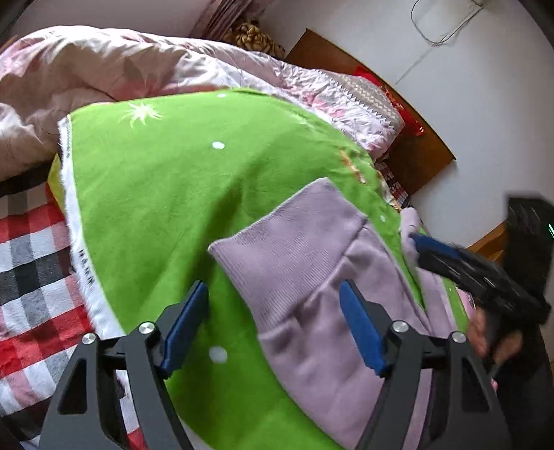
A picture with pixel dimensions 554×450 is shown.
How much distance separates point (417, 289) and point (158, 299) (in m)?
0.263

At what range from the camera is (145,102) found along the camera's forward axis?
191 millimetres

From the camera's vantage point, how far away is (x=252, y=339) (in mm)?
116

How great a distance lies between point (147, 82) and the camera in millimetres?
275

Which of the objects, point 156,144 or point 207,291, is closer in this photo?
point 207,291

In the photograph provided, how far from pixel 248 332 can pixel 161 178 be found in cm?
11.9

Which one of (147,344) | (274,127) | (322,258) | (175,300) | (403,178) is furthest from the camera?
(403,178)

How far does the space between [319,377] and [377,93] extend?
1.353 metres

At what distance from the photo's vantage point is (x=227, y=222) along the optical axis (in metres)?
0.145

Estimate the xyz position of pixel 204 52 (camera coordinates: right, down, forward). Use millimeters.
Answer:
(-242, -577, 545)

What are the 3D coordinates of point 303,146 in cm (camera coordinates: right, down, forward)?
(2.9, -8.7, 23.4)

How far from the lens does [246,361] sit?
0.107 m

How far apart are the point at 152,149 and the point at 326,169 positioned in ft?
0.573

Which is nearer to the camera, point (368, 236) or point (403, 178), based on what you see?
point (368, 236)

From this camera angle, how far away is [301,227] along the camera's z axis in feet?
0.535

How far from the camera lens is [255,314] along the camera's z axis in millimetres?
116

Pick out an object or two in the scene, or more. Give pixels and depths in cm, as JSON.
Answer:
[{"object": "pants", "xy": [312, 278], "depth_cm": 14.2}, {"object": "green blanket", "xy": [161, 192], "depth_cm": 13.7}]

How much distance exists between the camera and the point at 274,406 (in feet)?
0.321
